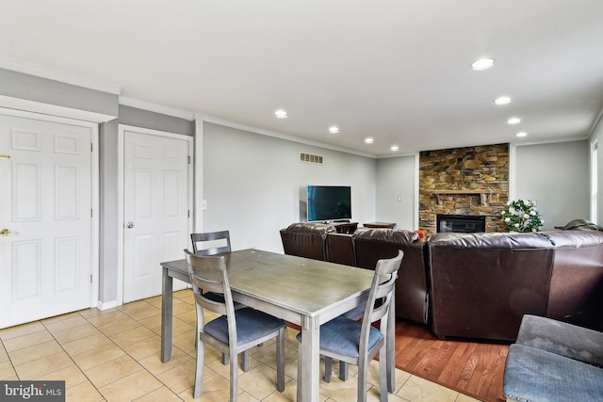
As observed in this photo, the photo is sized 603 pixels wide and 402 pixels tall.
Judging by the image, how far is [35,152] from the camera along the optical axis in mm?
3012

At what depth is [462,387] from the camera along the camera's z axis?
2.06m

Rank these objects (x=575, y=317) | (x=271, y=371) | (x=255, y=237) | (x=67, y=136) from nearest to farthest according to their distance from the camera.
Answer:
(x=271, y=371) → (x=575, y=317) → (x=67, y=136) → (x=255, y=237)

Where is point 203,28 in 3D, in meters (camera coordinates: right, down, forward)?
(-0.64, -1.14, 2.03)

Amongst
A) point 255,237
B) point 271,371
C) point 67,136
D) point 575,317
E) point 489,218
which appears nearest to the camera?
point 271,371

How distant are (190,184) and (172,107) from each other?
3.26 ft

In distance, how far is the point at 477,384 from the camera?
210cm

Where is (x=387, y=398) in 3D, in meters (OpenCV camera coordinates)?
(0.53, 1.22, 1.89)

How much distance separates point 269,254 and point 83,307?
2331 mm

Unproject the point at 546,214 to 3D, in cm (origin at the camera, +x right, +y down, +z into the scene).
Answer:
(469, 25, 587)

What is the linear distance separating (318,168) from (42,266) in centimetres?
459

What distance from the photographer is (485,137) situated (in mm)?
5703

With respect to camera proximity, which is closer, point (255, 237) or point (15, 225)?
point (15, 225)

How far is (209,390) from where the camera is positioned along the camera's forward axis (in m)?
2.01

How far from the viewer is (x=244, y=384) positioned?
2074 mm

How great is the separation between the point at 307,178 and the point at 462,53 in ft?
12.8

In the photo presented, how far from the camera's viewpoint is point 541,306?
2.52m

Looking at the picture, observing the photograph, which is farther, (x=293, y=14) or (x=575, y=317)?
(x=575, y=317)

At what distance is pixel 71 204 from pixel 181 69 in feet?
6.30

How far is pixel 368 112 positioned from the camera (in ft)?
13.2

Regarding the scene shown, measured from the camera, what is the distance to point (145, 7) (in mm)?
1792

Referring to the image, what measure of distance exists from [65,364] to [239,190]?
2.92 m

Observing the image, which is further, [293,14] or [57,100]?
[57,100]
